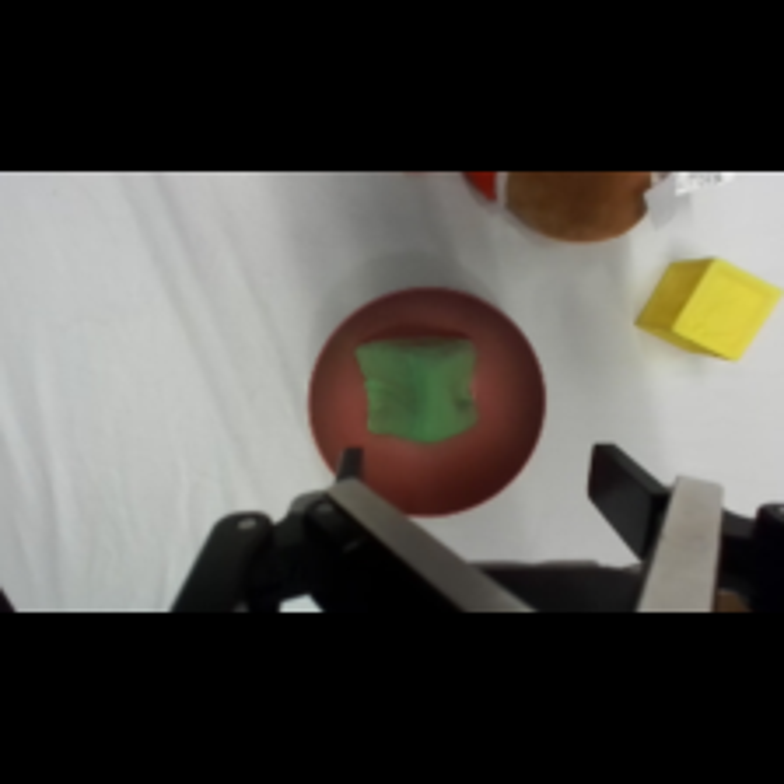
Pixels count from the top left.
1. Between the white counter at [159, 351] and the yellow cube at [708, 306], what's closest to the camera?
yellow cube
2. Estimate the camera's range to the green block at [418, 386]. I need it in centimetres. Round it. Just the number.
34
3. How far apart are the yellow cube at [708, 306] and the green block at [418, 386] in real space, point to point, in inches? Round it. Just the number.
8
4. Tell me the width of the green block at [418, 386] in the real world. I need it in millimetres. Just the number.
85
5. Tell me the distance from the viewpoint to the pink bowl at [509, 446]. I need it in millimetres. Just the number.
340
